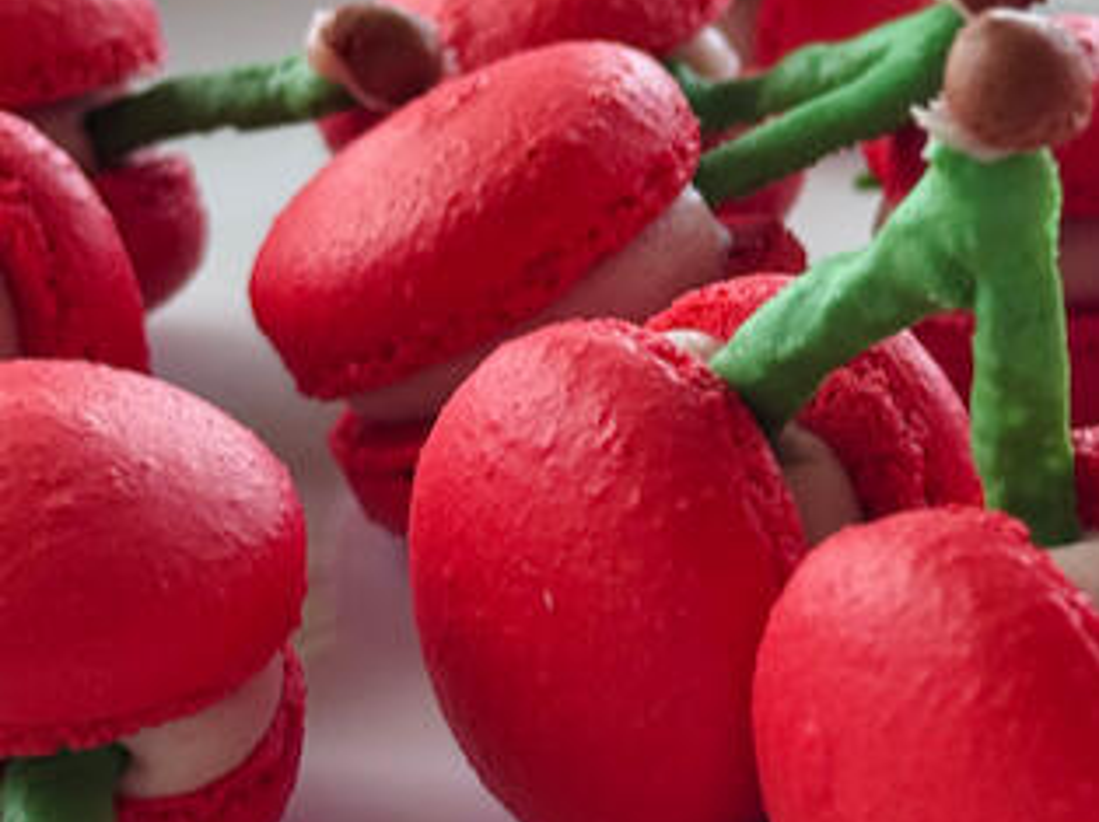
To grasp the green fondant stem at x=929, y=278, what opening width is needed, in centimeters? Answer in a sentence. The real width of the green fondant stem at x=929, y=278 is roughly 2.6cm.
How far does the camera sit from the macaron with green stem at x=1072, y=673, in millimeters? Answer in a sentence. The macaron with green stem at x=1072, y=673 lies at roughly 290mm from the camera.
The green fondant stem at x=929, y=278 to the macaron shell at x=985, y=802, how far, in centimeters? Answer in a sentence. The straight-line distance between the green fondant stem at x=929, y=278 and the macaron shell at x=985, y=802 is 3.6cm.
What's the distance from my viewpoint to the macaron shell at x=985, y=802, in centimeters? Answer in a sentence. From the viewpoint of this photo, the macaron shell at x=985, y=802 is 28.9cm away.
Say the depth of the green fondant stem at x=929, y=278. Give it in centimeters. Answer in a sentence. The green fondant stem at x=929, y=278 appears at a camera distance of 30.1cm.
